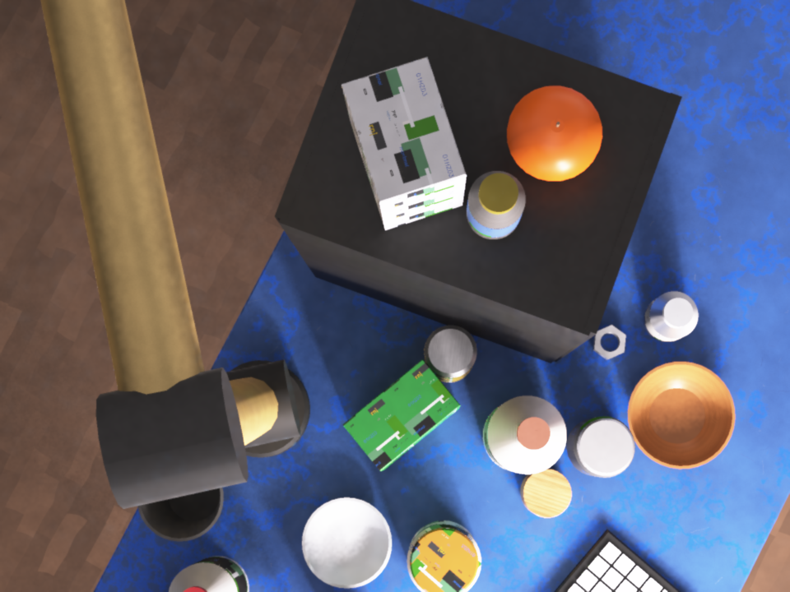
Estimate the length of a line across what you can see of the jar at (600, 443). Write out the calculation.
Physical size ≈ 6.0 cm
Endpoints: (600, 417), (600, 477)
Size in the image = 477 - 417 = 60 px
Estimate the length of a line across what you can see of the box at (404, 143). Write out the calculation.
Physical size ≈ 6.8 cm
Endpoints: (362, 157), (450, 129)
Size in the image = sqrt((450 - 362)^2 + (157 - 129)^2) = 92 px
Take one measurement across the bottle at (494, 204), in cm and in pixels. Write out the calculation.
Physical size ≈ 4.3 cm
Endpoints: (468, 196), (521, 213)
Size in the image = sqrt((521 - 468)^2 + (213 - 196)^2) = 56 px
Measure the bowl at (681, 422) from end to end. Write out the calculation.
Physical size ≈ 11.2 cm
Endpoints: (681, 362), (681, 468)
Size in the image = 468 - 362 = 106 px
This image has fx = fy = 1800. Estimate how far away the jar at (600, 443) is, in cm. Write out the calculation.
Distance = focal length * physical size / size in the image = 1800 * 6.0 / 60 = 180.0 cm
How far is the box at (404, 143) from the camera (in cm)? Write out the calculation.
Distance = focal length * physical size / size in the image = 1800 * 6.8 / 92 = 133.0 cm
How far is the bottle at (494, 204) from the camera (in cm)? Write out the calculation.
Distance = focal length * physical size / size in the image = 1800 * 4.3 / 56 = 138.2 cm
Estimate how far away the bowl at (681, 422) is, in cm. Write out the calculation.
Distance = focal length * physical size / size in the image = 1800 * 11.2 / 106 = 190.2 cm
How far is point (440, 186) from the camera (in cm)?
132.9
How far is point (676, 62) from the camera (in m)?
1.963
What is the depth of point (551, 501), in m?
1.862
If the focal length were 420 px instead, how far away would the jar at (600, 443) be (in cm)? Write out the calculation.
Distance = focal length * physical size / size in the image = 420 * 6.0 / 60 = 42.0 cm
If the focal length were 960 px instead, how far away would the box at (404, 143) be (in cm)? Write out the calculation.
Distance = focal length * physical size / size in the image = 960 * 6.8 / 92 = 71.0 cm
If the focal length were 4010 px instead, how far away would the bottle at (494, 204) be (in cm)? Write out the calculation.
Distance = focal length * physical size / size in the image = 4010 * 4.3 / 56 = 307.9 cm
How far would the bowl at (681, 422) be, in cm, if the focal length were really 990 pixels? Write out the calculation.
Distance = focal length * physical size / size in the image = 990 * 11.2 / 106 = 104.6 cm
